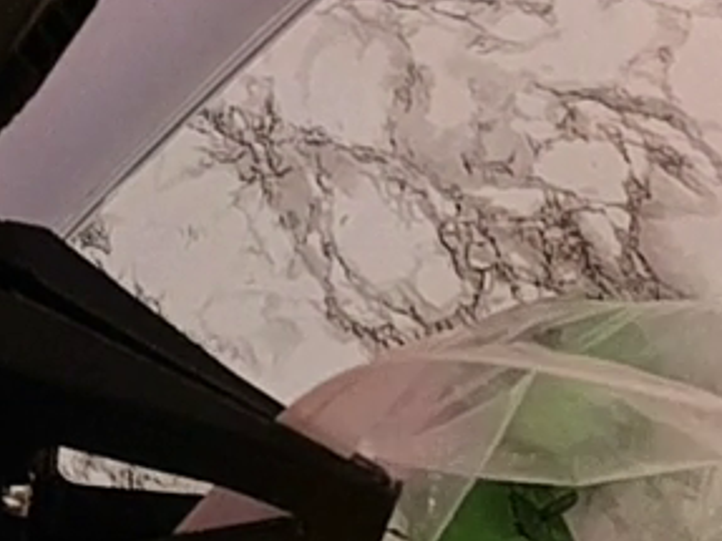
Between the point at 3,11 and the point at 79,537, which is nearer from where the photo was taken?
the point at 3,11

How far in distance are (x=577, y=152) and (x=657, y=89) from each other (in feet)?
0.21

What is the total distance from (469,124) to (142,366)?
418 mm

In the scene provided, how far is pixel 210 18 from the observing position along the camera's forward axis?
0.64 metres

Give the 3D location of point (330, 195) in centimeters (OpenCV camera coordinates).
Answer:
(-1.8, -4.6, 52.9)

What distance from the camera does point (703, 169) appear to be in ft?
1.45

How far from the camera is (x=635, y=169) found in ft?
1.50

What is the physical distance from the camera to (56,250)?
0.457 feet

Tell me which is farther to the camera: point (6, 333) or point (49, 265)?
point (49, 265)

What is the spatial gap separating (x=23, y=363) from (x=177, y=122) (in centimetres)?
53.8

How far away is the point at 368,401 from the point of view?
0.15 metres

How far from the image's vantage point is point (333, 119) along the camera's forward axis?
0.56m

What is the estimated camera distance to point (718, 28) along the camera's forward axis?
1.586 feet

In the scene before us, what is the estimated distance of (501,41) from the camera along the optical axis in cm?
54.2

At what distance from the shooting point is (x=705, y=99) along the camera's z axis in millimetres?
462

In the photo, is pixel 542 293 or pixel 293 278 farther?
pixel 293 278

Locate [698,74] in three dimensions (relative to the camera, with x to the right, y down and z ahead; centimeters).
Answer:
(19.5, -11.6, 47.3)

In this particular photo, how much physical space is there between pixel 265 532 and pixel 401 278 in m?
0.34

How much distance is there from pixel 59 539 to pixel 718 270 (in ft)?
1.18

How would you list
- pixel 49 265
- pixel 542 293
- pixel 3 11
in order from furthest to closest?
pixel 542 293 > pixel 49 265 > pixel 3 11

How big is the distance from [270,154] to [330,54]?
0.293ft

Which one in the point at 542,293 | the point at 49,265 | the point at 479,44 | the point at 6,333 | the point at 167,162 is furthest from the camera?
the point at 167,162

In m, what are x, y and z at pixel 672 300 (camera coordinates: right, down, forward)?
(0.154, 0.013, 0.411)
